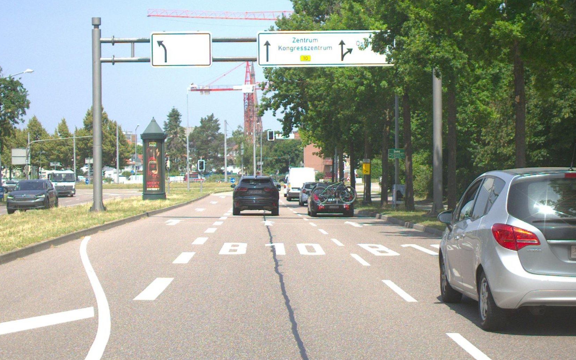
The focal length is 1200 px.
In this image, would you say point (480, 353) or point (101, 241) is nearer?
point (480, 353)

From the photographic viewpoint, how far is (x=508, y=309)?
10951mm

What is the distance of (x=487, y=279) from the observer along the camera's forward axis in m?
11.9

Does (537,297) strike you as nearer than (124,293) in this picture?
Yes

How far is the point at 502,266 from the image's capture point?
10.7 metres

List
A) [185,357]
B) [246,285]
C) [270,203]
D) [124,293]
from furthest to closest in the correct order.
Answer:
[270,203], [246,285], [124,293], [185,357]

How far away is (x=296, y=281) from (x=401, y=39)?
2202 centimetres

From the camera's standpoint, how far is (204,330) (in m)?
11.8

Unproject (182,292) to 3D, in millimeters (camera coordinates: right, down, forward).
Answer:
(-1377, 1454, 15579)

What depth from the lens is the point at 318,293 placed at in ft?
51.4

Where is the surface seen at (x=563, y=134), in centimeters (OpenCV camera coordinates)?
(1124, -186, 4885)

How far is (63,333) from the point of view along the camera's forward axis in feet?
37.7

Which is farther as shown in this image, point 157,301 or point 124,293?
point 124,293

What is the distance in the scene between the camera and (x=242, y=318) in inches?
505

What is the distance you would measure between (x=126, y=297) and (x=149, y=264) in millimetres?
5240

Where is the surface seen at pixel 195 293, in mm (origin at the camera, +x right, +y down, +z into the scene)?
(-1194, 1451, 15460)

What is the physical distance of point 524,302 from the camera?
10490mm

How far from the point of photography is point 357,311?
13.5 m

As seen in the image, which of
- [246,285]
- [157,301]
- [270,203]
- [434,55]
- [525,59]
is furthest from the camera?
[270,203]

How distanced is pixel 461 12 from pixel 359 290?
12782mm

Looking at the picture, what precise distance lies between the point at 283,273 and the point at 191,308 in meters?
5.07

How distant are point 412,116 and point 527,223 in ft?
152

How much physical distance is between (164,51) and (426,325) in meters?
32.0
